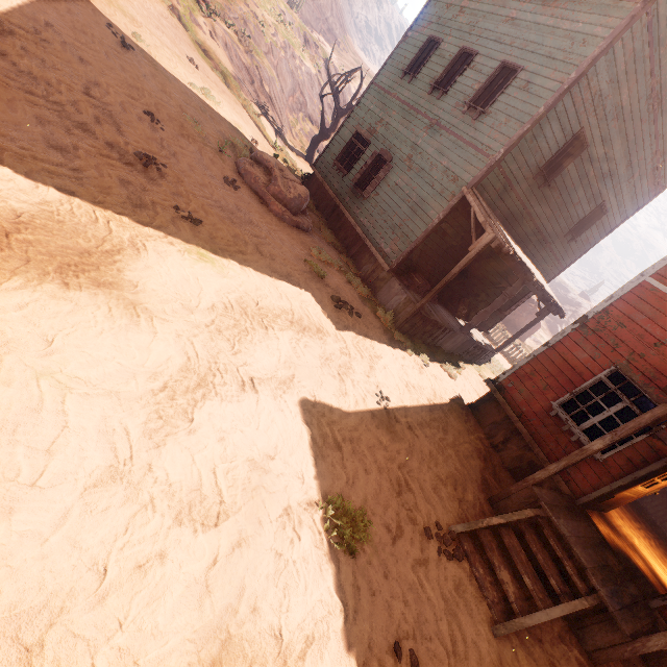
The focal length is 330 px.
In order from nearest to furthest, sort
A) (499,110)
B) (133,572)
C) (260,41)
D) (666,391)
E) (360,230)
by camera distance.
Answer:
(133,572), (666,391), (499,110), (360,230), (260,41)

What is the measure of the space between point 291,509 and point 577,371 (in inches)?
292

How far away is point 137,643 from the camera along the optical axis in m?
2.07

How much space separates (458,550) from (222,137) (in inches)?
502

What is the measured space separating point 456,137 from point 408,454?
9.44 meters

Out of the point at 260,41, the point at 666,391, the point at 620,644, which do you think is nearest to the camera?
the point at 620,644

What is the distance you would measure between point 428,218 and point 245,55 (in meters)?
20.2

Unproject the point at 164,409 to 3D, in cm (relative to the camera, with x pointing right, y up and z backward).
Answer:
(-165, -74, -325)

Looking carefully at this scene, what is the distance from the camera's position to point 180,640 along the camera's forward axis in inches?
86.5

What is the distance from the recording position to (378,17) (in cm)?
7125

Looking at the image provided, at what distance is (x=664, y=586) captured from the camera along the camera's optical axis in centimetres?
671

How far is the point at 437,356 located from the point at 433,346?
1.46 feet

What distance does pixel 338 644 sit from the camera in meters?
2.85

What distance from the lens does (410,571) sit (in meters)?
3.88

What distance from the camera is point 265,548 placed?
9.76 feet

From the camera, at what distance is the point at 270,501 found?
3344 millimetres

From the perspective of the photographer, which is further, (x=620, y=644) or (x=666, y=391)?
(x=666, y=391)

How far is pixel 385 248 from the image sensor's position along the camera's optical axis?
11.1 metres

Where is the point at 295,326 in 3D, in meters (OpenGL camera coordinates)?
(-0.69, 0.12, -6.07)

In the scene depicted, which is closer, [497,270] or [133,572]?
[133,572]

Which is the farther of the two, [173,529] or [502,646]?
[502,646]

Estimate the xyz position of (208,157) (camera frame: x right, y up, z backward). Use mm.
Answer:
(-3518, 4961, -9422)

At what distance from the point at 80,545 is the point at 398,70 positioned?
53.0 feet
